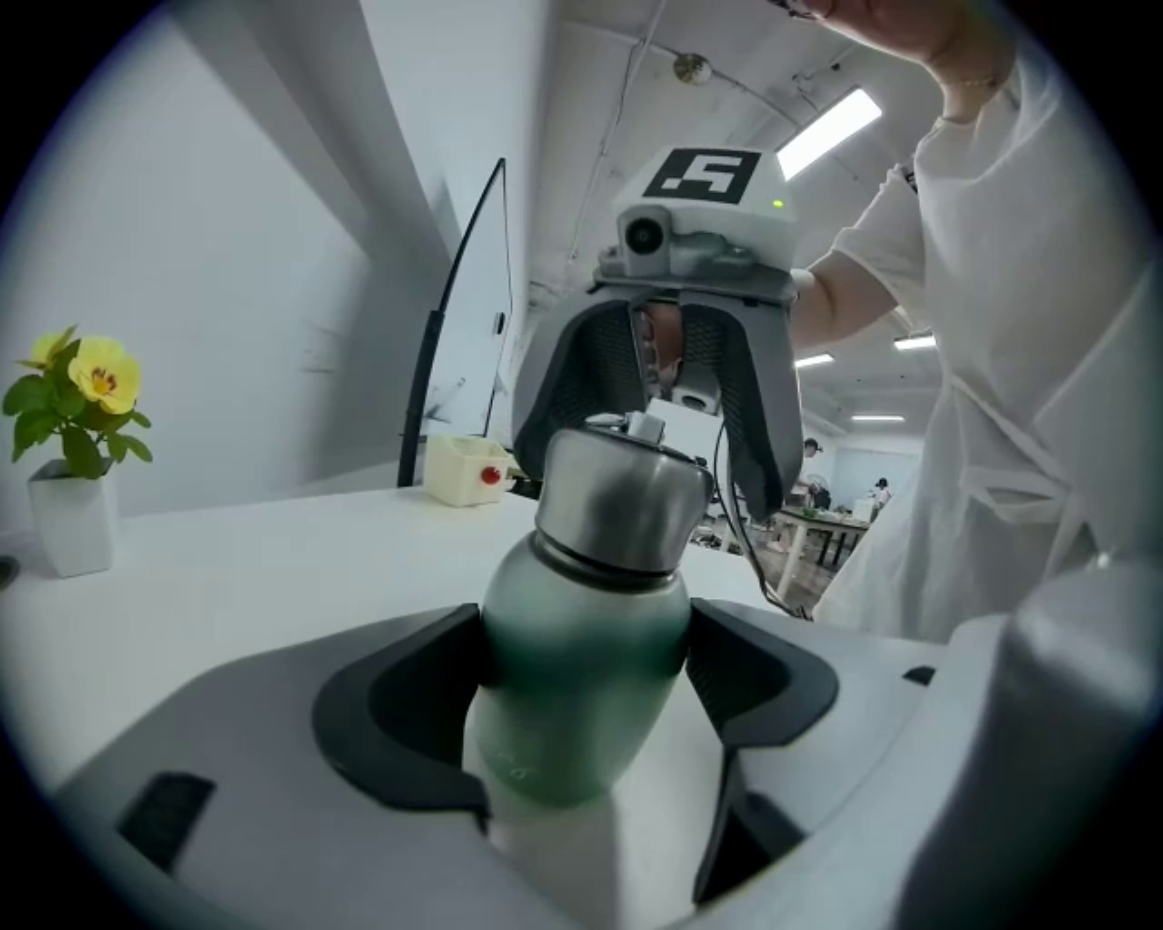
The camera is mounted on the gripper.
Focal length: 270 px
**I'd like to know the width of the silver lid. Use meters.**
0.050 metres, roughly.

